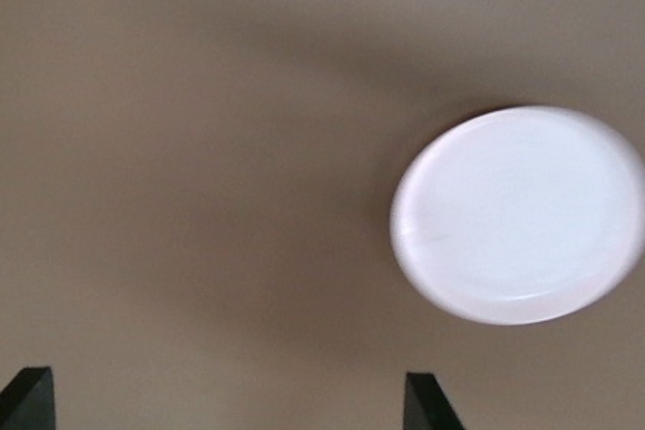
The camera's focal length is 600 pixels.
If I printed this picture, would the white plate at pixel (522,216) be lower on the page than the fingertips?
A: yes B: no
B
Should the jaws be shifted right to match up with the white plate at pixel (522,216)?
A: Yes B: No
A
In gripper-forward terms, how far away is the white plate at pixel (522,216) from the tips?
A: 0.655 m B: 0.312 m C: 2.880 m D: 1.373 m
B
